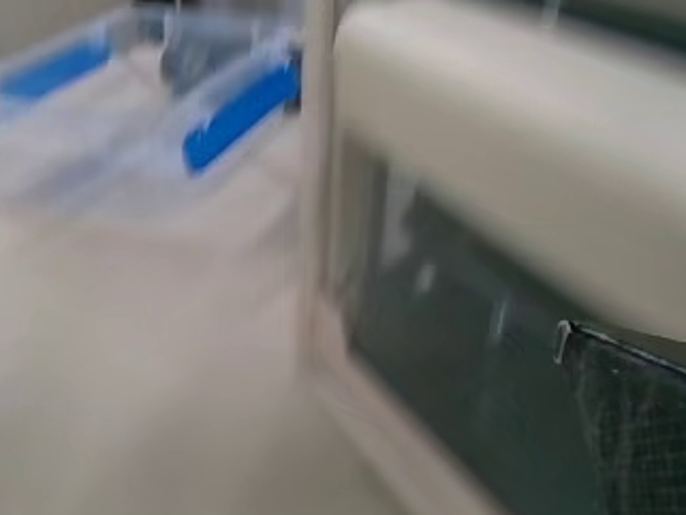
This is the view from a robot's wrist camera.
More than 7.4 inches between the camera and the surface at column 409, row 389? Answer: Yep
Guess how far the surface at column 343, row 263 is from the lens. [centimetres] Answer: 28.2 centimetres
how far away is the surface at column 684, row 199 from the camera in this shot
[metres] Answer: 0.121 metres
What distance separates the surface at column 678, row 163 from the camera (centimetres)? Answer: 12.5 centimetres
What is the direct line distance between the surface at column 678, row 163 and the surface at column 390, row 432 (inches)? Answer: 6.8 inches
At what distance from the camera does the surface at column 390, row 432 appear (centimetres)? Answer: 27.9 centimetres
